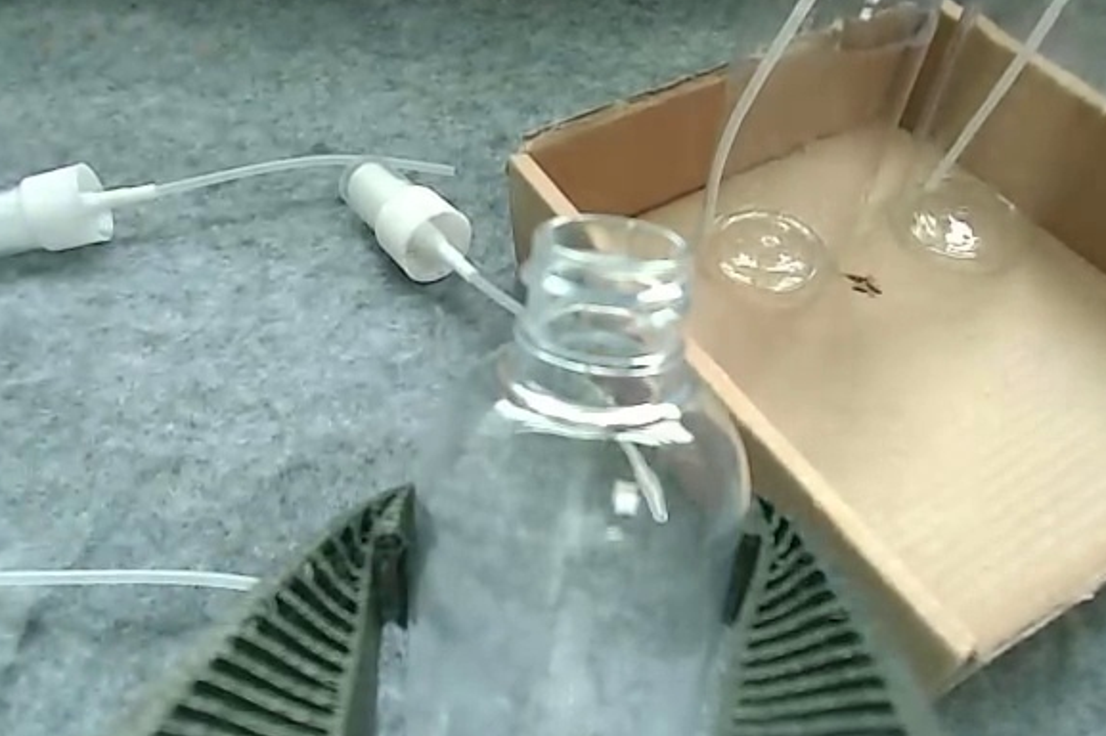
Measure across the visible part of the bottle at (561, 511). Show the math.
Actual span ≈ 4.2 cm
Opposite edges: (420, 503), (741, 522)
Apparent span = √((741 - 420)² + (522 - 503)²) = 322 px
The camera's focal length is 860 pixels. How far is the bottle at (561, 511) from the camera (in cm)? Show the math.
Distance from the camera = focal length · actual span / apparent span = 860 · 4.2 / 322 = 11.2 cm
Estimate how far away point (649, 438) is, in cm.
10.5
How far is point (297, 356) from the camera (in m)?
0.233
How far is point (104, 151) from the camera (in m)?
0.287
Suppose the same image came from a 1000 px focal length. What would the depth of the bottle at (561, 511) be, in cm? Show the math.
Distance from the camera = focal length · actual span / apparent span = 1000 · 4.2 / 322 = 13.0 cm
